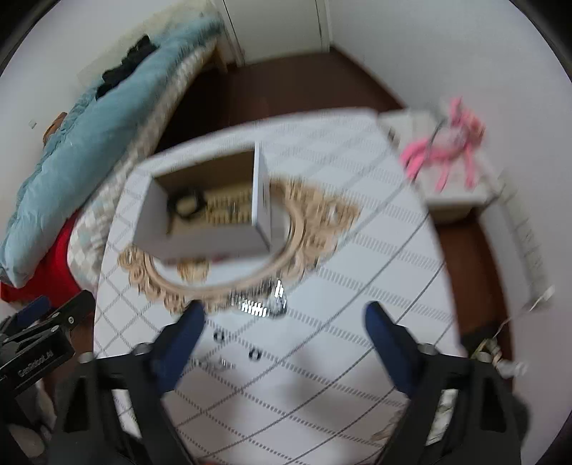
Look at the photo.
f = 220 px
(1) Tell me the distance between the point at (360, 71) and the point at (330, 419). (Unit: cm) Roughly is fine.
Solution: 187 cm
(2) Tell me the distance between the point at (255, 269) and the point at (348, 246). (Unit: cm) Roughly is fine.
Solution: 12 cm
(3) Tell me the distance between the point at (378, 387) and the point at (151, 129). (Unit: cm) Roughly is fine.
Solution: 82 cm
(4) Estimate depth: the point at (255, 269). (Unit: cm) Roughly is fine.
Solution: 27 cm, roughly.
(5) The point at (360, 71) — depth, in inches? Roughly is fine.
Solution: The depth is 48 in.
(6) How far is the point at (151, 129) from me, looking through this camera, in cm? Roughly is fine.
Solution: 54 cm or so.
